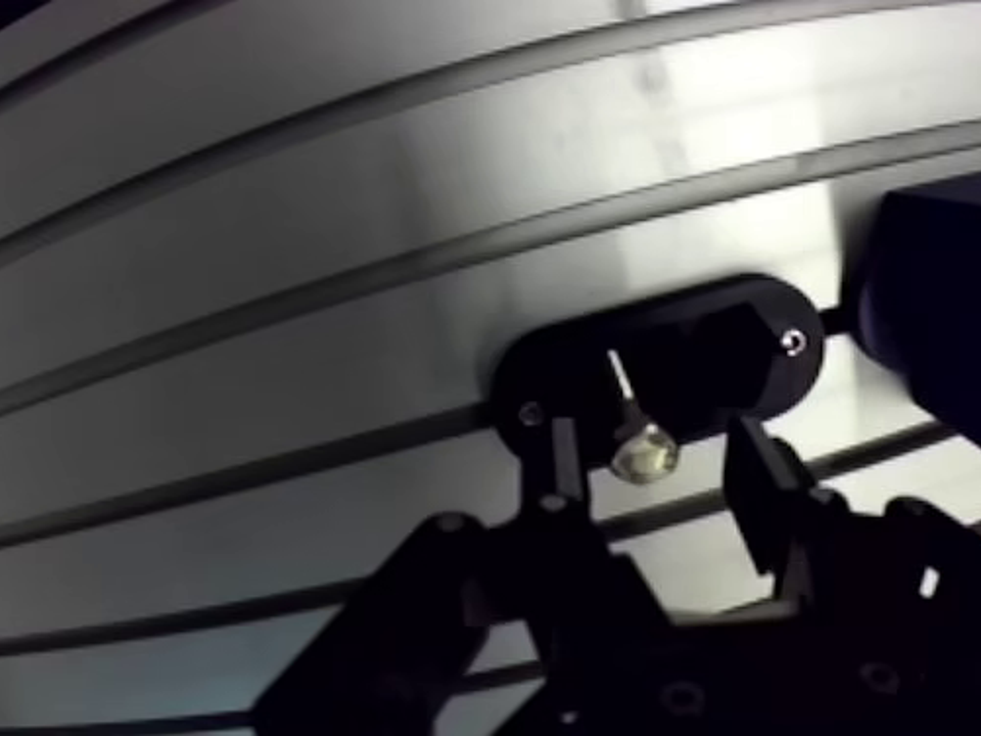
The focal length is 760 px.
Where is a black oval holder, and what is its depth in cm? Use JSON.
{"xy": [696, 335], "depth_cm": 21.6}
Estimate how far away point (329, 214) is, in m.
0.212
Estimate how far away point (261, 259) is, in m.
0.214
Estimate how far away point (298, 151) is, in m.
0.206
